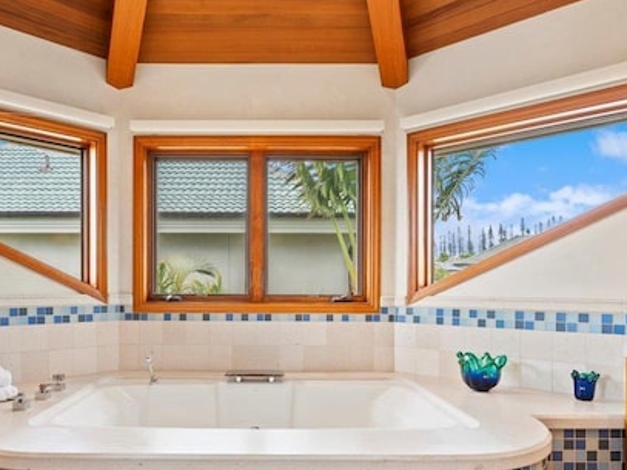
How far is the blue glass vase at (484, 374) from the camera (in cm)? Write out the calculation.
Edges: (457, 362), (507, 362)
Physical span ≈ 23.7 cm
Span in the image = 507 - 457 = 50 px
Focal length ≈ 580 px
Distance = focal length × physical span / span in the image = 580 × 23.7 / 50 = 274.9 cm
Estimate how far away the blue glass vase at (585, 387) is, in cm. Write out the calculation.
Edges: (586, 371), (586, 401)
Physical span ≈ 13.2 cm
Span in the image = 401 - 371 = 30 px
Distance = focal length × physical span / span in the image = 580 × 13.2 / 30 = 255.2 cm
